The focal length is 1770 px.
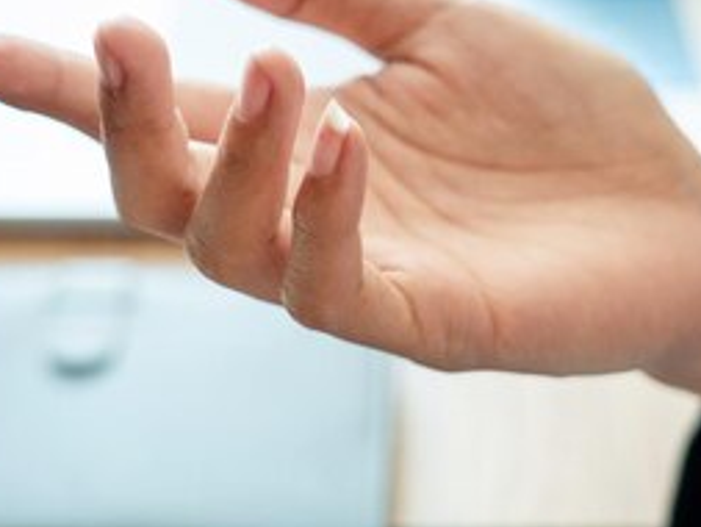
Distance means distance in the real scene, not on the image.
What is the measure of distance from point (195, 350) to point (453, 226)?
0.22 metres

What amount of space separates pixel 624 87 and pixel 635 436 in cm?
20

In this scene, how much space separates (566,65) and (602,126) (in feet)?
0.07

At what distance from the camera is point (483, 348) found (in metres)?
0.40

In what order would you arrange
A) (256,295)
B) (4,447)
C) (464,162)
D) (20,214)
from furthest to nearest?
(20,214)
(4,447)
(464,162)
(256,295)

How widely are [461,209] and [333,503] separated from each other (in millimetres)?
163

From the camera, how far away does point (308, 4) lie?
459mm

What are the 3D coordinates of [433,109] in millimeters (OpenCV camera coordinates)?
(22, -41, 467)

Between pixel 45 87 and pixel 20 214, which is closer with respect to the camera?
pixel 45 87

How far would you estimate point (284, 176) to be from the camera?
352 millimetres

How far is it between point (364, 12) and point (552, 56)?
52mm

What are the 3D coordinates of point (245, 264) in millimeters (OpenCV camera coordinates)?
(-22, 0, 366)

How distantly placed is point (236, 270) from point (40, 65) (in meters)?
0.06

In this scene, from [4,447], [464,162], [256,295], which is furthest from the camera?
[4,447]

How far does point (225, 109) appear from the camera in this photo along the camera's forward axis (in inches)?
16.8

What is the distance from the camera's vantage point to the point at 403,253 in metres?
0.40

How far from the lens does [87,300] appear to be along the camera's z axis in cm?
66

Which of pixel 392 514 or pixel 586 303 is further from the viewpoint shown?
pixel 392 514

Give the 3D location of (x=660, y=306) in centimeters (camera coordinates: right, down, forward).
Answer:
(8, 1, 45)

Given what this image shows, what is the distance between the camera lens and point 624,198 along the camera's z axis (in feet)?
1.51

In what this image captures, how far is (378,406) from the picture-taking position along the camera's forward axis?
0.61 metres

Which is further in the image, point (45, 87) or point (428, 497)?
point (428, 497)

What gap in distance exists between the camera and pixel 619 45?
866 mm
